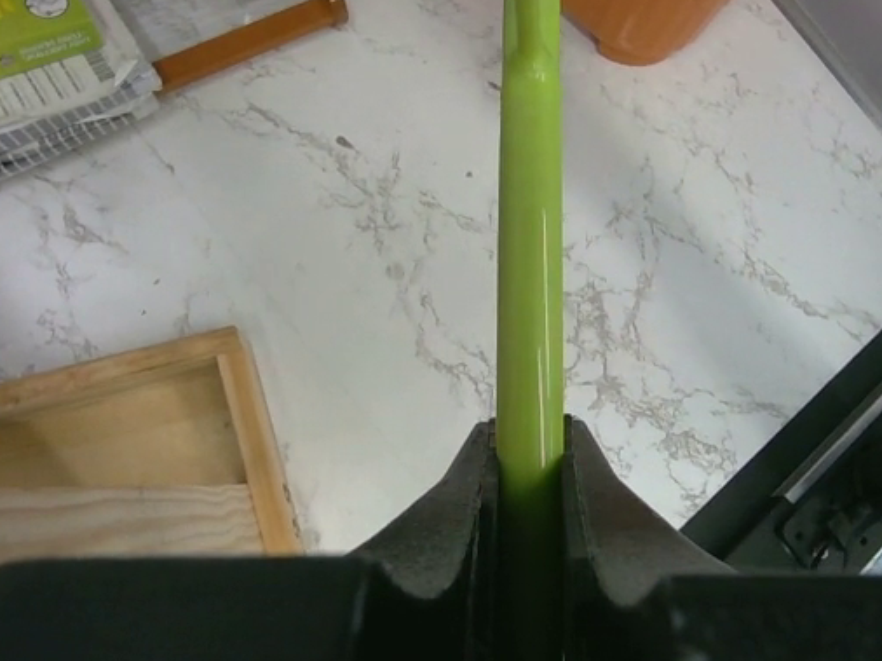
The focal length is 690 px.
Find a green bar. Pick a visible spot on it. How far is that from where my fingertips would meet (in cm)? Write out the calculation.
Where the fingertips would meet: pixel (534, 435), depth ≈ 14.9 cm
Green bar: pixel (529, 260), depth ≈ 12.1 cm
Ahead = object depth - fingertip depth = 12.1 - 14.9 = -2.8 cm
Right of the fingertips ≈ -0.1 cm
Down from the fingertips ≈ -3.4 cm
Straight-line distance = sqrt(ahead^2 + right^2 + down^2) = sqrt((-2.8)^2 + (-0.1)^2 + (-3.4)^2) = 4.4 cm
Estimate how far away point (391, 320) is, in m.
0.494
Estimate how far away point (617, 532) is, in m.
0.086
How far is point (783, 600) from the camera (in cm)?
3.3
